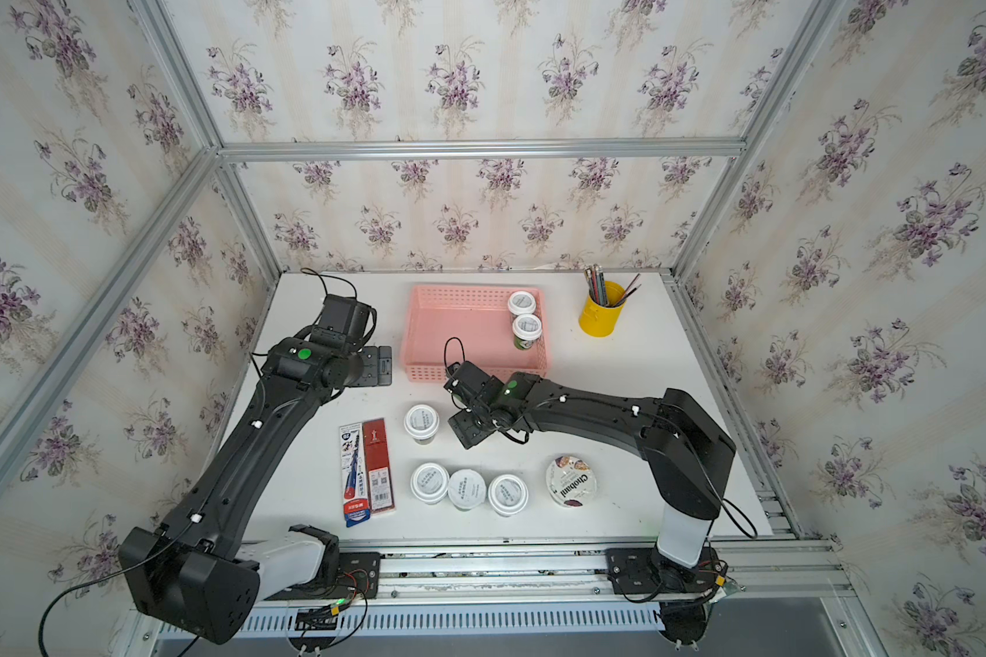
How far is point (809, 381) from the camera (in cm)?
83.9
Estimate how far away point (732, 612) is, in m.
0.715
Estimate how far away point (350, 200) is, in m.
1.094
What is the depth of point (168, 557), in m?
0.422
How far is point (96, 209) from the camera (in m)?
0.668
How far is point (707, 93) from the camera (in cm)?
90.3
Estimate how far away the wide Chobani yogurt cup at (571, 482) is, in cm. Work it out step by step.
Endpoints: (571, 455), (571, 508)
Physical size ≈ 9.5 cm
Size in the image = 508 - 455 = 53 px
Focal length ≈ 420 px
Depth = focal length · physical size / size in the image = 420 · 9.5 / 53 = 75.3 cm
